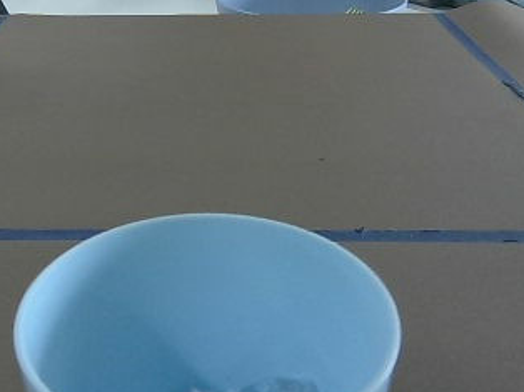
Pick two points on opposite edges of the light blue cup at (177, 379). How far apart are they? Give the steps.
Real size ≈ 6.5 cm
Edge pixels: (25, 379), (389, 379)
Size in pixels = 389 - 25 = 364 px
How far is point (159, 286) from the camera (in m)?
0.190
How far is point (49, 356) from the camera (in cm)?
16.5
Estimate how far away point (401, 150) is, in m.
0.435
